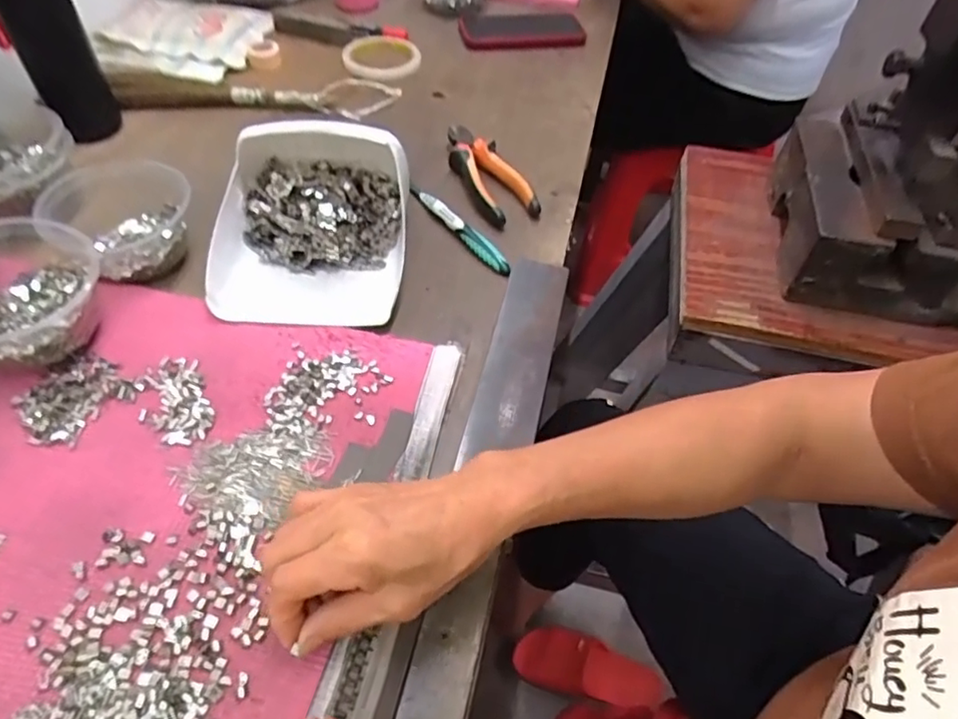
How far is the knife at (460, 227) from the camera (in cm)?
56.9
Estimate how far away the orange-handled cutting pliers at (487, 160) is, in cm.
61.6
